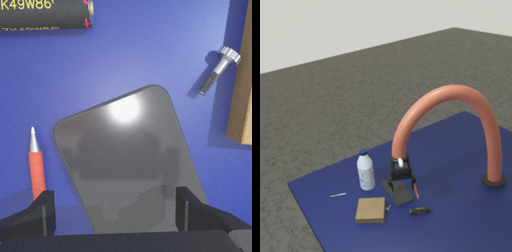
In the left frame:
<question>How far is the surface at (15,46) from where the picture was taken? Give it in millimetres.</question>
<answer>153 millimetres</answer>
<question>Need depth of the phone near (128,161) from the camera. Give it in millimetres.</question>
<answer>157 millimetres</answer>
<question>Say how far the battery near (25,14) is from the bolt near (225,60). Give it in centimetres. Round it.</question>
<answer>12 centimetres</answer>
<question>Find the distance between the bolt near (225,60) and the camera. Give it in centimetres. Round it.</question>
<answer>15 centimetres</answer>
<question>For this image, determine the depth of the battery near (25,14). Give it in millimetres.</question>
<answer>131 millimetres</answer>
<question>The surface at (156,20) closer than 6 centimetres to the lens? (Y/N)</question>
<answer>N</answer>
